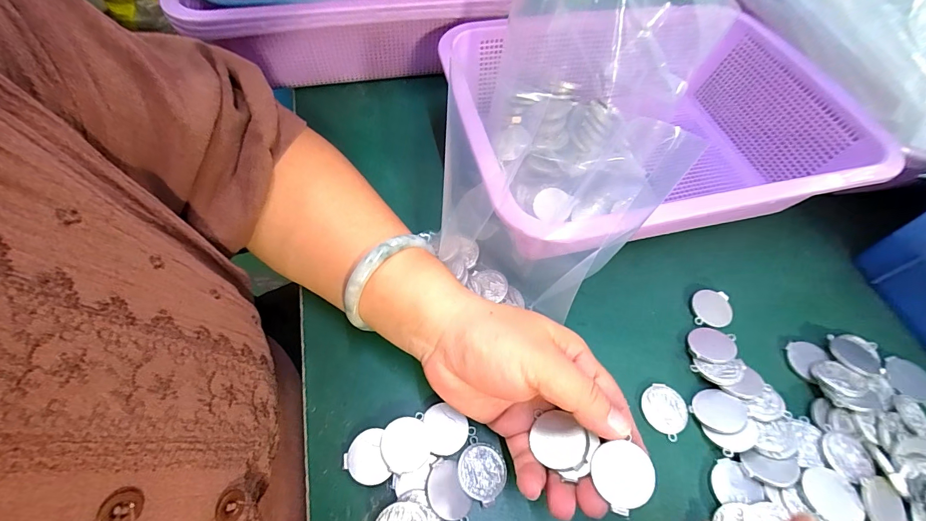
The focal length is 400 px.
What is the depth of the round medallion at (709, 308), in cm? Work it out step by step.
Endpoints: (690, 308), (732, 308)
Real size ≈ 3.2 cm
Size in the image = 732 - 690 = 42 px
Depth = focal length * real size / size in the image = 400 * 3.2 / 42 = 30.5 cm
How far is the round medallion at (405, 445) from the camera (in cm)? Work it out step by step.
Endpoints: (406, 416), (405, 473)
Real size ≈ 3.4 cm
Size in the image = sqrt((406 - 405)^2 + (473 - 416)^2) = 57 px
Depth = focal length * real size / size in the image = 400 * 3.4 / 57 = 23.9 cm
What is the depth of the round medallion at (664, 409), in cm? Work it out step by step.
Endpoints: (642, 392), (686, 425)
Real size ≈ 3.6 cm
Size in the image = sqrt((686 - 642)^2 + (425 - 392)^2) = 55 px
Depth = focal length * real size / size in the image = 400 * 3.6 / 55 = 26.2 cm
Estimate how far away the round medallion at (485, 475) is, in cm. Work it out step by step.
Endpoints: (482, 442), (483, 506)
Real size ≈ 3.7 cm
Size in the image = sqrt((483 - 482)^2 + (506 - 442)^2) = 64 px
Depth = focal length * real size / size in the image = 400 * 3.7 / 64 = 23.1 cm
